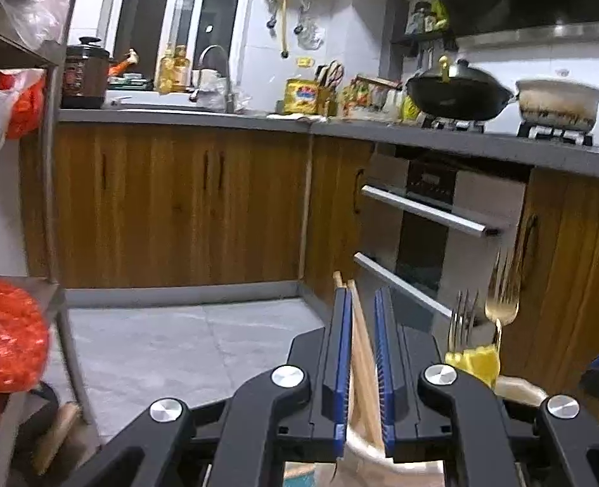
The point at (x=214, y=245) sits 1.6 m from the camera.
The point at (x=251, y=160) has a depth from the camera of 1.5 m.
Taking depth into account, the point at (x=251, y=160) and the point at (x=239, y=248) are 0.4 m apart.
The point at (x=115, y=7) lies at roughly 1.7 m from the camera.
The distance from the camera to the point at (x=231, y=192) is 1.5 m.
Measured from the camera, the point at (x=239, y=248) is 1.6 m away.
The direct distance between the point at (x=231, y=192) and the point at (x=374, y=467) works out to 1.5 m.
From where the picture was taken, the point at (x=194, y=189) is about 1.5 m away.
